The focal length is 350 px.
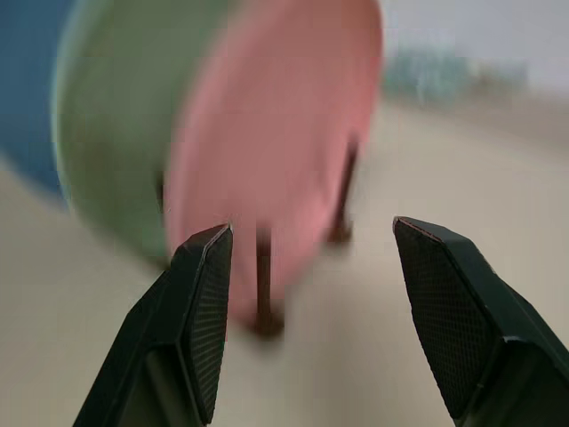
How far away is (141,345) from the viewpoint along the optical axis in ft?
0.190

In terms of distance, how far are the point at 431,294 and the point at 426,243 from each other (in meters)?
0.012

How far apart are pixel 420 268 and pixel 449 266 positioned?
14 millimetres

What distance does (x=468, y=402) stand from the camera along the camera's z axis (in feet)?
0.211

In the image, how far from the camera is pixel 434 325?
0.076 meters

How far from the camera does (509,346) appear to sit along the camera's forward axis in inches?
2.23

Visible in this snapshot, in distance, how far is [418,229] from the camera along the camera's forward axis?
0.086 meters

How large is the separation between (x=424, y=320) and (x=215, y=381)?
1.94 inches

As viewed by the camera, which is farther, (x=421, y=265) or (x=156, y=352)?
(x=421, y=265)

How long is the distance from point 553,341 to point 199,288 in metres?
0.062

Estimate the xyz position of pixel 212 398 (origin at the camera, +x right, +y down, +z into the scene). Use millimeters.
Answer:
(-14, 40, 75)

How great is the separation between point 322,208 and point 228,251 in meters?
0.152

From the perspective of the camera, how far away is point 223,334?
8.3cm

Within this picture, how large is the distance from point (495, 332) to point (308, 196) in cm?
16.9

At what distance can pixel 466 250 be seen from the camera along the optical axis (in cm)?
7.3

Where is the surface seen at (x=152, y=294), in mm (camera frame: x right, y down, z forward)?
(-24, 16, 67)

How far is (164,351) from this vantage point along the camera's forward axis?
58mm

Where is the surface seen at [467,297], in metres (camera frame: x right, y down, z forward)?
(0.035, 0.016, 0.064)

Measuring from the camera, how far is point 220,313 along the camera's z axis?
0.081m
